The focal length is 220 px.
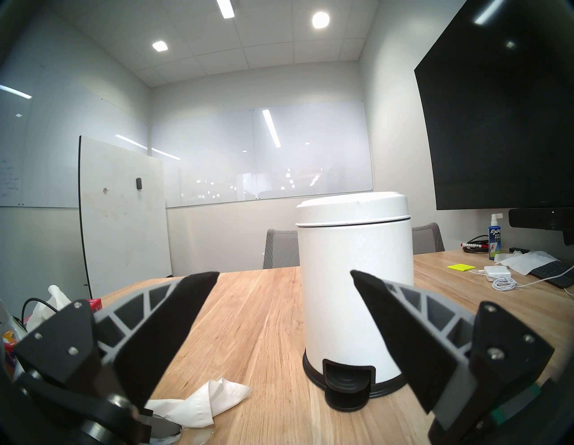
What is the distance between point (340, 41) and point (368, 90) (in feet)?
2.31

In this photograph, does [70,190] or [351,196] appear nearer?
[351,196]

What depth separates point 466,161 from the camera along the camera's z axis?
3.196 feet

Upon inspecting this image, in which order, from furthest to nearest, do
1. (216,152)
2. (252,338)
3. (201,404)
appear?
(216,152) → (252,338) → (201,404)

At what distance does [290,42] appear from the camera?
2422 mm

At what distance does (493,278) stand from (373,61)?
263.2cm

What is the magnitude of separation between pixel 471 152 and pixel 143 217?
2.89m

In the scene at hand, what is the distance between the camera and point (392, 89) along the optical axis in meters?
1.94

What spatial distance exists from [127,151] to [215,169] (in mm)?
1081

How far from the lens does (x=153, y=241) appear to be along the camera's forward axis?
97.46 inches

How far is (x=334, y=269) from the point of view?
0.876 ft

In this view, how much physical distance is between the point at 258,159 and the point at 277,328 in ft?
8.61

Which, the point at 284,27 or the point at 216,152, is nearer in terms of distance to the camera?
the point at 284,27

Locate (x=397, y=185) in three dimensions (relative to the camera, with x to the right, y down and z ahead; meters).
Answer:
(1.130, -0.317, 2.090)

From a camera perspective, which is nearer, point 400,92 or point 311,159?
point 400,92

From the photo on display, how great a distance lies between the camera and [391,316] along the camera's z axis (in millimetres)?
77

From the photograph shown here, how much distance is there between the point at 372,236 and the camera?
25.3 cm

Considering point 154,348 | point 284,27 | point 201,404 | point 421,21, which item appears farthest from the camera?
point 284,27

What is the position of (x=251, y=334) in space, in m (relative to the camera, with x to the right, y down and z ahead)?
(-0.069, 0.252, 0.453)

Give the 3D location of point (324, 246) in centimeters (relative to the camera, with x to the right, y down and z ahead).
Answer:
(5.1, 3.7, 27.3)

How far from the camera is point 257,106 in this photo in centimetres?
288.0

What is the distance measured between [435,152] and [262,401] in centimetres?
150.8

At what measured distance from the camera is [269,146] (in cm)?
286.2
